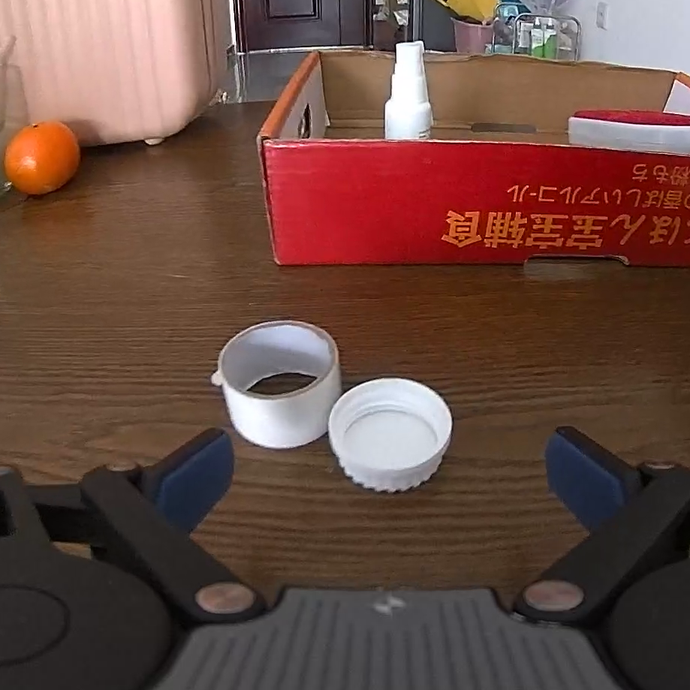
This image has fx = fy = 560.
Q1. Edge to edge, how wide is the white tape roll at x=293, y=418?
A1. 43 millimetres

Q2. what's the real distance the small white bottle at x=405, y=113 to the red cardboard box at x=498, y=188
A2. 93 millimetres

